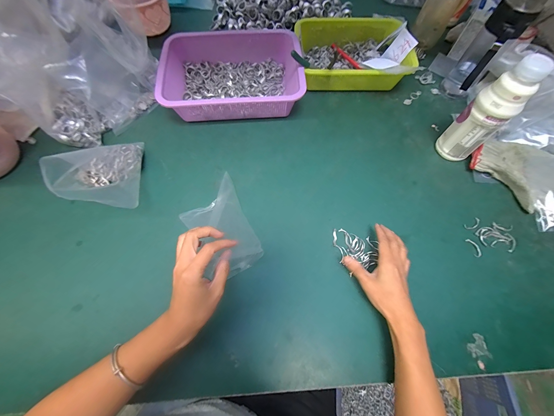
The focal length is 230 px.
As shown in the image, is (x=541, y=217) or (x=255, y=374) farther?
(x=541, y=217)

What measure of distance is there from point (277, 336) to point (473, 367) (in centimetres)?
29.2

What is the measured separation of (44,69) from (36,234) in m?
0.30

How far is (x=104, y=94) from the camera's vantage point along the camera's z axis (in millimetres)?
497

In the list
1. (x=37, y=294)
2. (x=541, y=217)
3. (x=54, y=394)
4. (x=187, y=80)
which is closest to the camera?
(x=54, y=394)

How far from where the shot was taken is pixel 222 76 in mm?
556

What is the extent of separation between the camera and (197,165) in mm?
493

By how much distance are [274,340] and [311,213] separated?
22.3cm

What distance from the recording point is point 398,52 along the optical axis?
545 mm

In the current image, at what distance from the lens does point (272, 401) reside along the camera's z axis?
15.01 inches

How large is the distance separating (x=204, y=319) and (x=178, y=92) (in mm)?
471

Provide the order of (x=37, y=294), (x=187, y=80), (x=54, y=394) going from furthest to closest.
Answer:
(x=187, y=80) → (x=37, y=294) → (x=54, y=394)

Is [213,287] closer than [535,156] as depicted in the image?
Yes

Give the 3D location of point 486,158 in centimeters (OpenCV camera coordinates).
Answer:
(41.2, -9.6, 46.1)

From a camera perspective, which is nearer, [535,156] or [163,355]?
[163,355]

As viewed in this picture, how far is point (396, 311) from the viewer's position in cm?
31.9

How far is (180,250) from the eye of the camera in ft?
0.94

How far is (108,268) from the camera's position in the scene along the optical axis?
1.352ft

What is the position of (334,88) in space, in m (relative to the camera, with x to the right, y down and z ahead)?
(0.137, -0.284, 0.559)

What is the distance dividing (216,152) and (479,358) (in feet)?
1.88

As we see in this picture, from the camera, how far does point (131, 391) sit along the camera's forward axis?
284mm

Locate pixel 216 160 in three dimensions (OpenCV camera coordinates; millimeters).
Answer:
(-128, -100, 495)

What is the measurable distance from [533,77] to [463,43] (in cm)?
34.0
